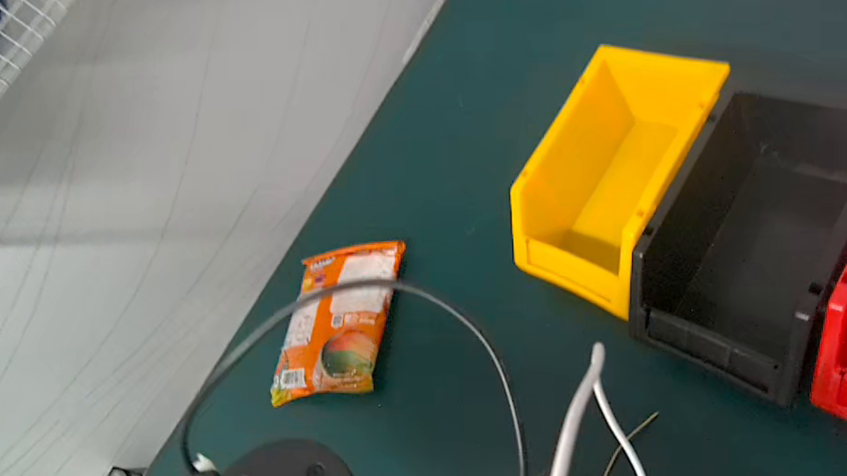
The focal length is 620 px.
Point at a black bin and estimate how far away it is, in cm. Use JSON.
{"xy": [744, 245], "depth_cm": 46.8}
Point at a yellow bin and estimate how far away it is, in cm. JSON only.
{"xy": [602, 168], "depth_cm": 54.7}
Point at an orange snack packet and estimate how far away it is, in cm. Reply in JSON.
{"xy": [332, 329], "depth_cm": 60.8}
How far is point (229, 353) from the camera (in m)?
0.723
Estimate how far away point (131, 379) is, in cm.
70.9
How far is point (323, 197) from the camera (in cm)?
78.0
